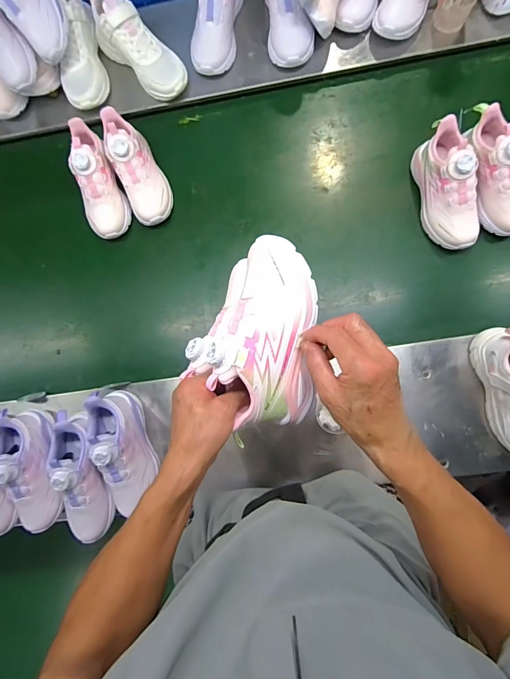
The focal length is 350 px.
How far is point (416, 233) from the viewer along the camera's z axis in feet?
2.28

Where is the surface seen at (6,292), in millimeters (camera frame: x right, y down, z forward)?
(-525, -99, 746)

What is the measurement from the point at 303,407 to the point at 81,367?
1.781 ft

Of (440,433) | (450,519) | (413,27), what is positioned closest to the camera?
(450,519)

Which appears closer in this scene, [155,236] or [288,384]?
[288,384]

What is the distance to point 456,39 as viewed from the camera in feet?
2.41

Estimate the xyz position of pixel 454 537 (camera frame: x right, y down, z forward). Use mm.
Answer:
(178, 176, 315)

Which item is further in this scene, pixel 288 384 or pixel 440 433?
pixel 440 433

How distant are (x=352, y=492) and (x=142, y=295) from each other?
0.55m

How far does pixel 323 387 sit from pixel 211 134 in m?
0.67

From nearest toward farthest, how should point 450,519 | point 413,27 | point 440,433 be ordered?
point 450,519
point 440,433
point 413,27

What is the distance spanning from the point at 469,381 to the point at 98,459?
2.149 feet

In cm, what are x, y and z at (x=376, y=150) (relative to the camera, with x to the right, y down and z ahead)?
(24.9, -38.8, 72.3)

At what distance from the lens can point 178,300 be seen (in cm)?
73.7

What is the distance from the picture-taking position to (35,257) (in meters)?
0.75

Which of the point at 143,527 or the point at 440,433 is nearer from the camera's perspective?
the point at 143,527

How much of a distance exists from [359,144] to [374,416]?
63.8 cm

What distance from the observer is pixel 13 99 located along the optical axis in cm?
75.5

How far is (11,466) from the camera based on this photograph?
1.943 ft

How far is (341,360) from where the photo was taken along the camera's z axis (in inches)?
12.53

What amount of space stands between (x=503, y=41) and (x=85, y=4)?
856 mm

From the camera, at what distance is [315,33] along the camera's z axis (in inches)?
27.18

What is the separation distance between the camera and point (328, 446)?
0.68 metres
